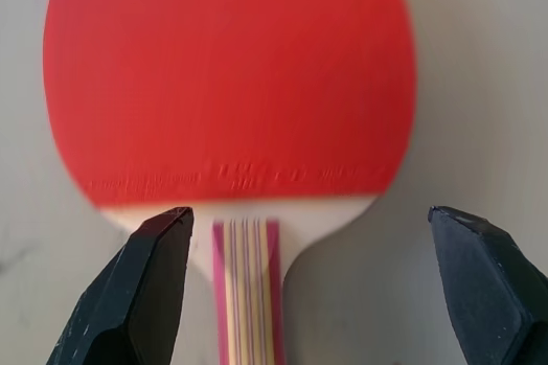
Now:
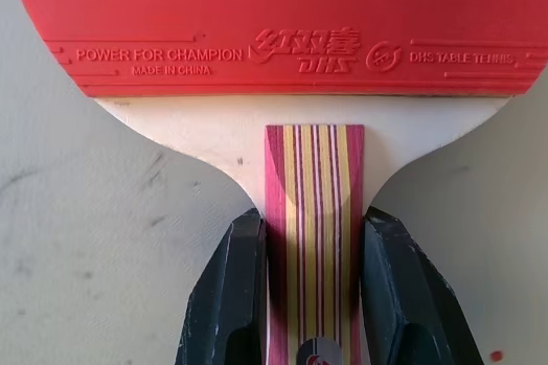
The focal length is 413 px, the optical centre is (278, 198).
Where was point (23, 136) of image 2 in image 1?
[30, 223]
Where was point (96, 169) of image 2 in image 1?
[79, 242]
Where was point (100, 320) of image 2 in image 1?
hidden
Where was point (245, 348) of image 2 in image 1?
on the gripper
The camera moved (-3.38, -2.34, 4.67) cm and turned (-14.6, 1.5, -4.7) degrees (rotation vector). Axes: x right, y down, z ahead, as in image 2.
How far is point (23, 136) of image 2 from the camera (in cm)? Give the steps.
Same point in image 1: (30, 223)
Lens distortion: small
Corrected for the turn = (30, 223) rotated by (14.6, -1.5, 4.7) degrees = (12, 94)
Parallax in y = 94 − 136 = -42 px
Pixels from centre = 94 − 198 = -104 px
Depth = (focal length × move down − pixels from centre × move ahead) / parallax = (413 × (-2.34) − (-104) × 4.67) / (-42) = (-966.42 − (-485.68)) / (-42) = -480.74 / (-42) = 11.4 cm
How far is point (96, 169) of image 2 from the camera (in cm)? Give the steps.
Same point in image 1: (79, 242)
Lens distortion: small
Corrected for the turn = (79, 242) rotated by (14.6, -1.5, 4.7) degrees = (65, 119)
Parallax in y = 119 − 169 = -50 px
Pixels from centre = 119 − 198 = -79 px
Depth = (focal length × move down − pixels from centre × move ahead) / parallax = (413 × (-2.34) − (-79) × 4.67) / (-50) = (-966.42 − (-368.93)) / (-50) = -597.49 / (-50) = 11.9 cm
